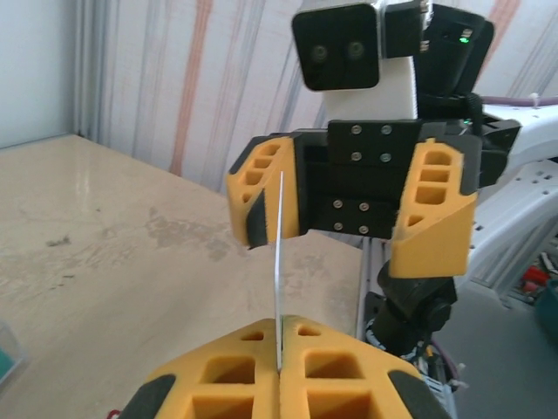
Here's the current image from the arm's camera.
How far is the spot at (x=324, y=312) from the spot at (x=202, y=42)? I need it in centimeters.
approximately 58.4 cm
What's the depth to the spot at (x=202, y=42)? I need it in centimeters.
approximately 70.6 cm
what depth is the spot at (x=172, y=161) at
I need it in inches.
approximately 32.6 in
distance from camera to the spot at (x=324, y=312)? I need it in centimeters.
approximately 50.8 cm
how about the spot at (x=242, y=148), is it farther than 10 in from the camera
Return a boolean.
true
